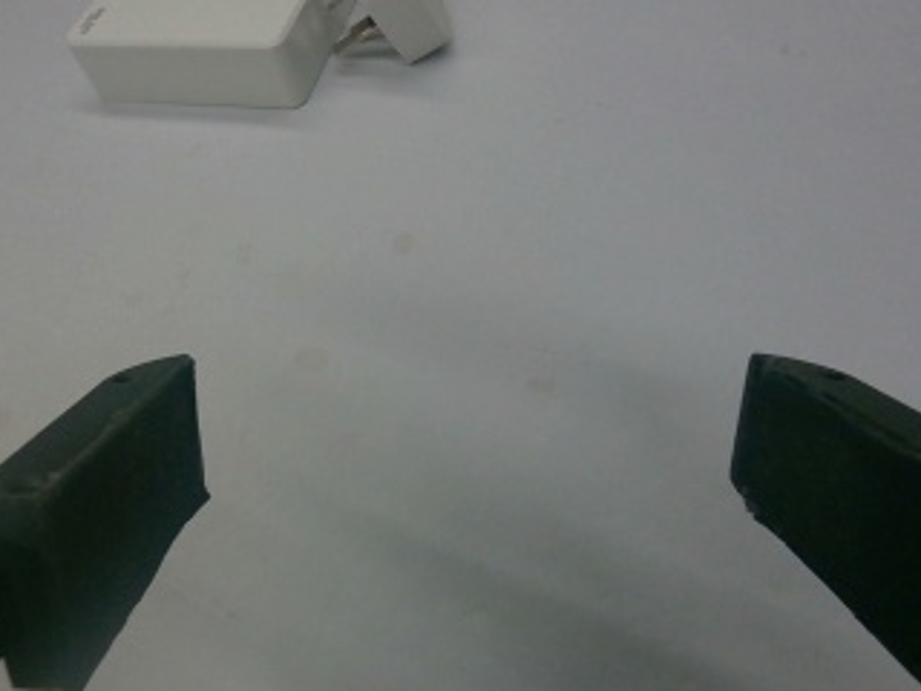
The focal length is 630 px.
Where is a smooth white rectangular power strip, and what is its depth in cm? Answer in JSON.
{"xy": [165, 50], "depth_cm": 21.0}
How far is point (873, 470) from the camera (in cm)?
7.0
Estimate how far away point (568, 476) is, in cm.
13.6
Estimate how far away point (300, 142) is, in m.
0.207
